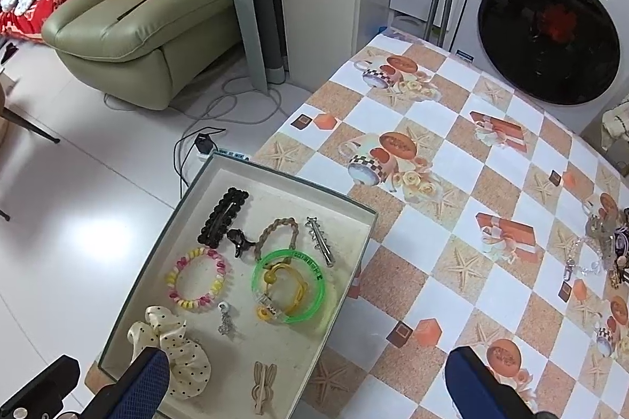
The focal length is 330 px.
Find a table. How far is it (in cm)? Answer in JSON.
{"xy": [449, 267], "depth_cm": 35.9}
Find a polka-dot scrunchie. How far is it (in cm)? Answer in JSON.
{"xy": [179, 357], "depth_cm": 30.9}
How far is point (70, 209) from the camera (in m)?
1.057
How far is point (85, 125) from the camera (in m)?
1.192
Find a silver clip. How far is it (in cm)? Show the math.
Location: (321, 240)
Edge pixels: (308, 217), (332, 266)
Size in pixels = sqrt((332 - 308)^2 + (266 - 217)^2) = 55 px
Real size ≈ 6.3 cm
Depth = focal length * real size / size in pixels = 330 * 6.3 / 55 = 37.8 cm
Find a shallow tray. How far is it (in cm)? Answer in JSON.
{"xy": [347, 208], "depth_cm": 36.5}
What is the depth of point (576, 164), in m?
0.393
